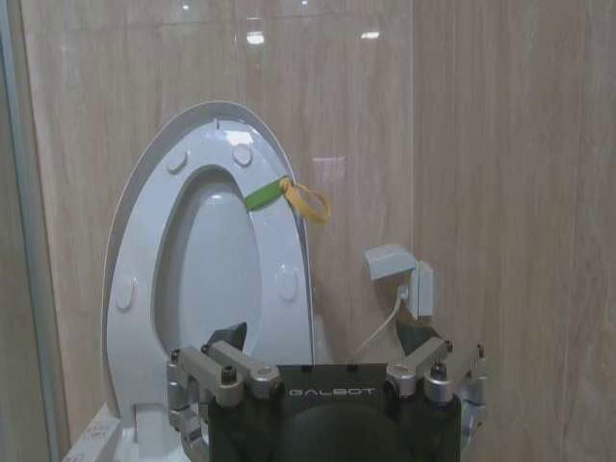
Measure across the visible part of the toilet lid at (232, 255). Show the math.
Real size ≈ 36.3 cm
Edge pixels: (105, 262), (306, 252)
Size in the image = sqrt((306 - 105)^2 + (262 - 252)^2) = 201 px
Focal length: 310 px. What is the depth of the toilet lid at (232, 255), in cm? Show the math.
Distance = focal length * real size / size in the image = 310 * 36.3 / 201 = 56.0 cm
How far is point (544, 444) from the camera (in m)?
0.401
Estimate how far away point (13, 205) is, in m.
0.832
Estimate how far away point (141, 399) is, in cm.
56.5
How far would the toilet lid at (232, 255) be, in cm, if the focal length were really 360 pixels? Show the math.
Distance = focal length * real size / size in the image = 360 * 36.3 / 201 = 65.0 cm
